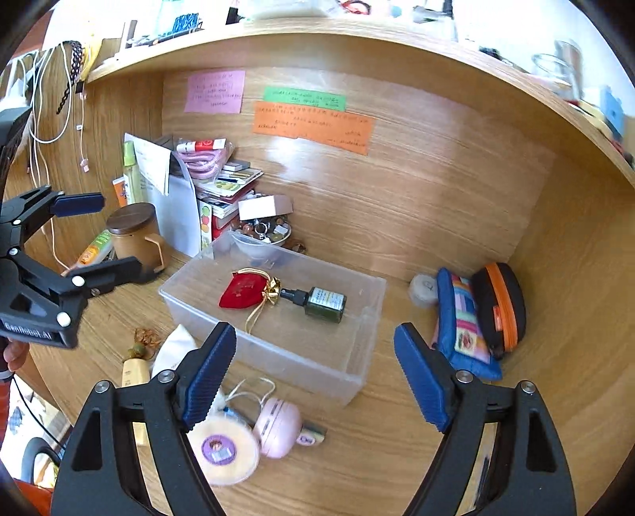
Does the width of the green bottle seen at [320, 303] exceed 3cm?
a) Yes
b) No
a) Yes
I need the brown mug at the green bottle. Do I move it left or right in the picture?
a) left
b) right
b) right
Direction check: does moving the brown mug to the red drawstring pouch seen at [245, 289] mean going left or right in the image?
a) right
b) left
a) right
